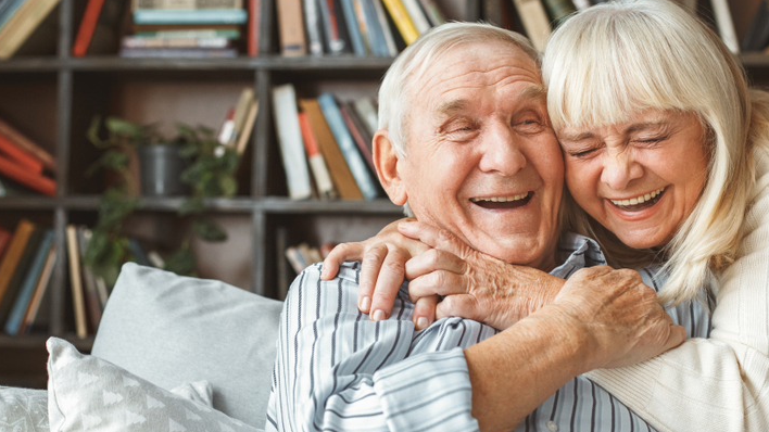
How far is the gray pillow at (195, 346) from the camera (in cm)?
139.3
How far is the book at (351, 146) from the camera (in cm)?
274.4
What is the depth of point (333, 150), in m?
2.756
